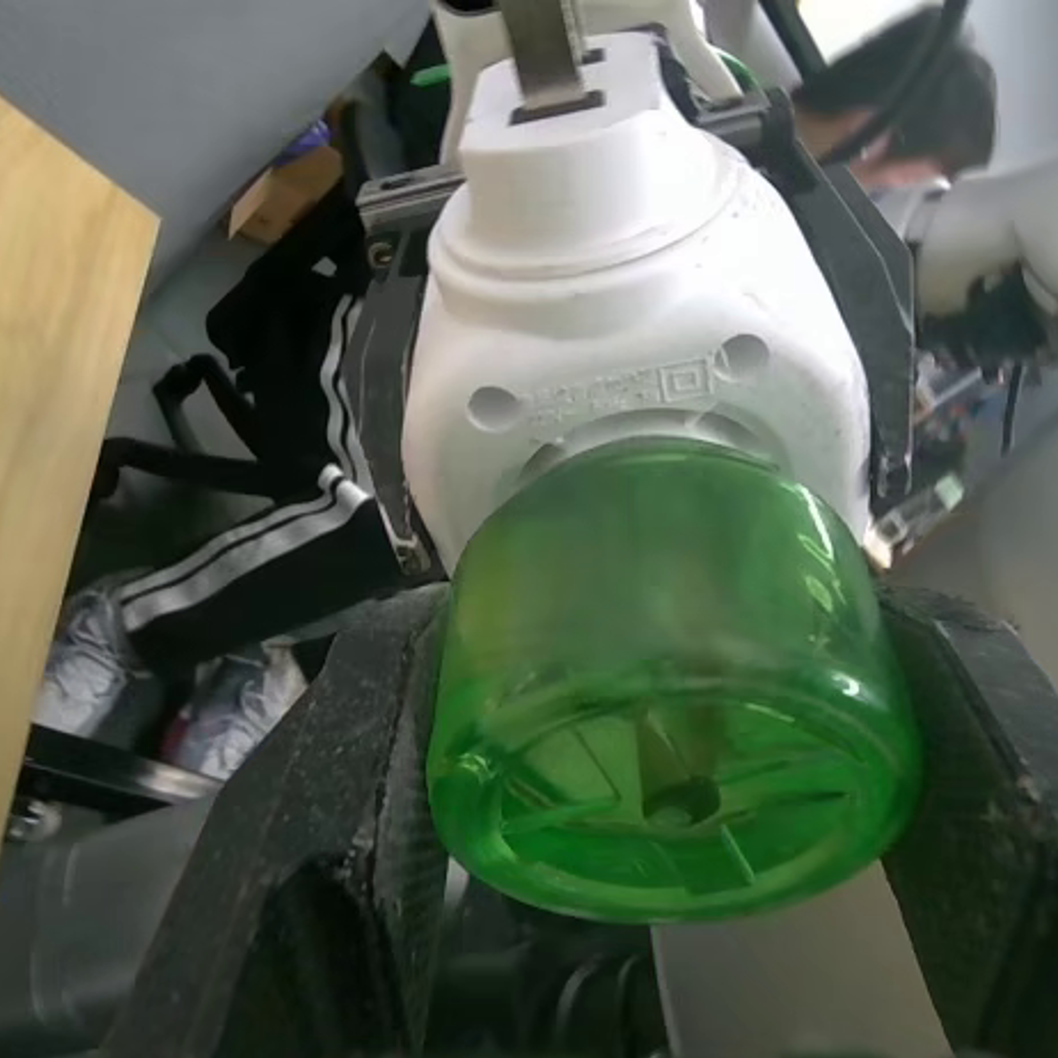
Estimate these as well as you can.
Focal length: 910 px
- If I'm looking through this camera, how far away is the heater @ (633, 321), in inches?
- Looks like 3.6 in.
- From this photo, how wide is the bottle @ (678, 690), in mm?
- That'd be about 38 mm.
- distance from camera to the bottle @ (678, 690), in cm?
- I'd say 6.8 cm.
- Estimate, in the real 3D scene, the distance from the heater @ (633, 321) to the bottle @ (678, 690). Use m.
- Somewhere around 0.042 m.
